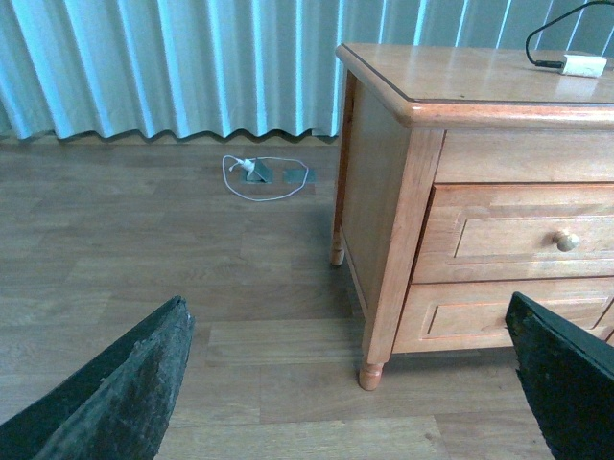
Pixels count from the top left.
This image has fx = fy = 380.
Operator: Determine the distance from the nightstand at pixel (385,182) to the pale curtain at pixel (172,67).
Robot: 120 cm
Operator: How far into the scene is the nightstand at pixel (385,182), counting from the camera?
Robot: 50 cm
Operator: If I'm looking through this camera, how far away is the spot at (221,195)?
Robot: 125 cm
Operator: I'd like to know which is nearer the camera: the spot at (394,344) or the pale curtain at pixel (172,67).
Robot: the spot at (394,344)
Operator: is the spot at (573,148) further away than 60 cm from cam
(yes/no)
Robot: no
